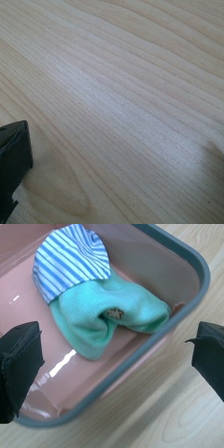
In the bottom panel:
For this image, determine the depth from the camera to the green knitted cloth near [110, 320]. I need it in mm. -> 212
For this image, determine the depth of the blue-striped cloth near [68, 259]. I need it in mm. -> 222
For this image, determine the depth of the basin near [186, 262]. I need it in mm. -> 183
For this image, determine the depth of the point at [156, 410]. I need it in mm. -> 211
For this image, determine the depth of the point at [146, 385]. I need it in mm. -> 221
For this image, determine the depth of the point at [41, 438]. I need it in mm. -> 208
